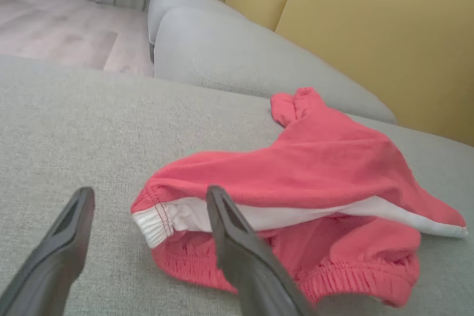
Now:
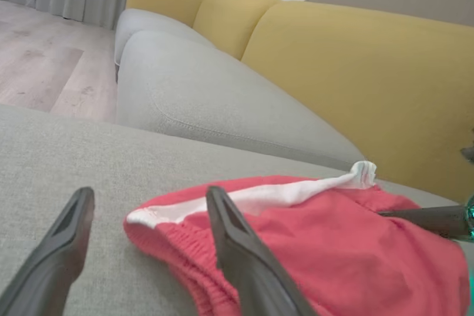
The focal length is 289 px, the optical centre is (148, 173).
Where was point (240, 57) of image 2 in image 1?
[274, 28]
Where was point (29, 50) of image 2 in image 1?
[69, 35]
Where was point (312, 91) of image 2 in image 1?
[345, 55]
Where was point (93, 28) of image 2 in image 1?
[125, 10]
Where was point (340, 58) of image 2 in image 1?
[372, 21]
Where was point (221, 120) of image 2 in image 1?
[255, 80]
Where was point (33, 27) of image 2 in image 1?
[69, 13]
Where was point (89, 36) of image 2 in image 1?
[122, 18]
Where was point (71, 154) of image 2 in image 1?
[144, 91]
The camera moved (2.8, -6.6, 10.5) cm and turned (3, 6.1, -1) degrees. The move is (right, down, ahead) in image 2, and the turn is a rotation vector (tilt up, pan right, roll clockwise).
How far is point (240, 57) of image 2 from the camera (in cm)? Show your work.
In image 1: (274, 28)
Lens distortion: small
Corrected for the turn = (274, 28) rotated by (-3, -6.1, 1) degrees = (239, 53)
Parallax in y = 53 - 57 = -4 px, too small to triangulate
Estimated depth: about 158.5 cm
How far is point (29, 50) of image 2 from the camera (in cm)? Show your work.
In image 1: (69, 35)
Lens distortion: small
Corrected for the turn = (69, 35) rotated by (-3, -6.1, 1) degrees = (40, 47)
Parallax in x = 40 - 29 = 11 px
Pixels from centre = 40 - 148 = -108 px
Depth = (focal length * move right - pixels from centre * move ahead) / parallax = (289 * 2.8 - (-108) * 10.5) / 11 = (809.2 - (-1134)) / 11 = 1943.2 / 11 = 176.7 cm
